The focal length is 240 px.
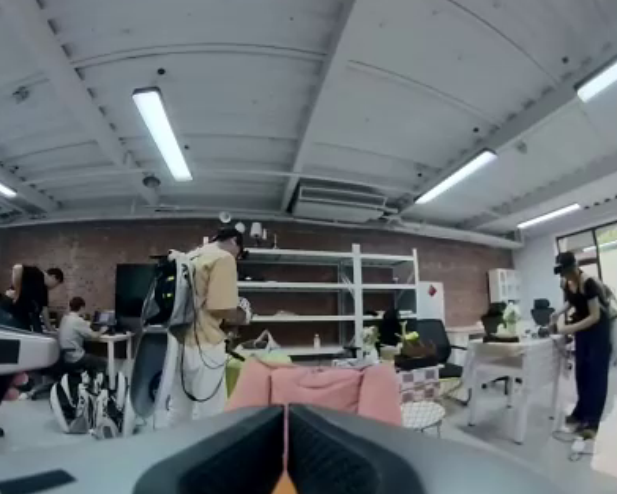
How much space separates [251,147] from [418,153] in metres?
1.948

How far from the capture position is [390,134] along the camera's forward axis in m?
2.453

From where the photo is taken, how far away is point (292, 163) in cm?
282.6

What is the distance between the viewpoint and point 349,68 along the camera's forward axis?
170.4 cm

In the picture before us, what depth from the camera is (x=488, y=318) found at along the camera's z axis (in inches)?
117.35

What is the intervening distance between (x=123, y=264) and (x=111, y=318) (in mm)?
734

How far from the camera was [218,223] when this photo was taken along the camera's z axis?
136.86 inches

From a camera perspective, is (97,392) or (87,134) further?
(87,134)

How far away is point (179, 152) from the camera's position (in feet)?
6.353

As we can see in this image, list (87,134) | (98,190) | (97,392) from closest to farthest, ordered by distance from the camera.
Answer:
(97,392), (87,134), (98,190)

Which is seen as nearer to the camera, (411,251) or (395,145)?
(395,145)

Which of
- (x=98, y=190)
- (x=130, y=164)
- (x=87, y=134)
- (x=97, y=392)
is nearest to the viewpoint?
(x=97, y=392)

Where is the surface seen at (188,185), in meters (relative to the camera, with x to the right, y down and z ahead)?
(-1.671, -0.909, 3.149)

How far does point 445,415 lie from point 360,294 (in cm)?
172.7

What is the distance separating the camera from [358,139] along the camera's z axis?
254.8cm

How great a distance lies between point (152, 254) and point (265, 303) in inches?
71.96

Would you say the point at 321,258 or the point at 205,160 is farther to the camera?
the point at 321,258

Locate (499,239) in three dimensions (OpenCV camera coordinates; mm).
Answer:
(4160, -294, 4549)

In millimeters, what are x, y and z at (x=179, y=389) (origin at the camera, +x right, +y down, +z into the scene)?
(-659, 710, 980)

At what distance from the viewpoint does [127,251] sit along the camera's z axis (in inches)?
118.27

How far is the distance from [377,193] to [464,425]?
9.888 ft

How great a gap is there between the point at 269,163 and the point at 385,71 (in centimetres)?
165.2

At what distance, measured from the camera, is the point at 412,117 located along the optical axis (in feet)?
7.183
